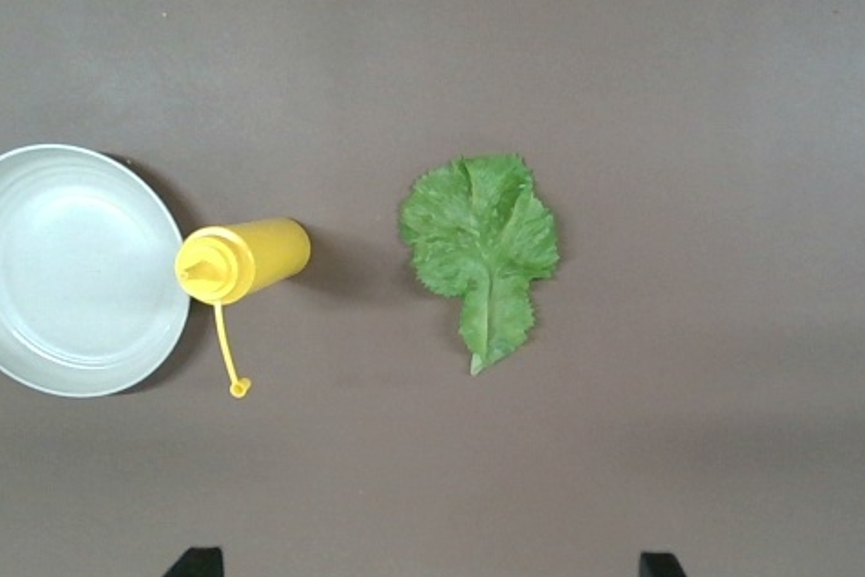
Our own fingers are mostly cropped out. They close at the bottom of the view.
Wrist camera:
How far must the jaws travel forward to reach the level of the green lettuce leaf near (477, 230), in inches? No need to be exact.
It's 15 in.
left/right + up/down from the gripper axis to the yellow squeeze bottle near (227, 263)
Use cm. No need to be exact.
Shift 14 cm left and 6 cm up.
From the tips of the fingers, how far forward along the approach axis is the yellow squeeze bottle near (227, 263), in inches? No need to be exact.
10 in more.
